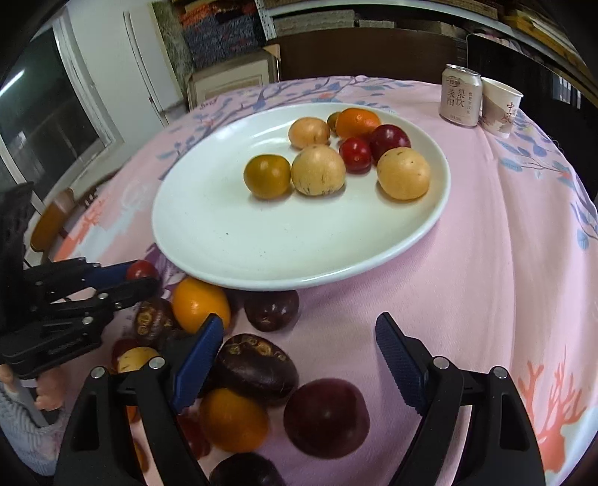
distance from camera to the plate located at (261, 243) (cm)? 16.1 cm
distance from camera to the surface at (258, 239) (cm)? 16.4 cm
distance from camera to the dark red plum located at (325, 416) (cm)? 7.4 cm
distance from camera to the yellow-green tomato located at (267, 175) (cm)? 16.3 cm
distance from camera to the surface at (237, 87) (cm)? 96.4 cm
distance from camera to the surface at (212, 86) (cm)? 99.0 cm
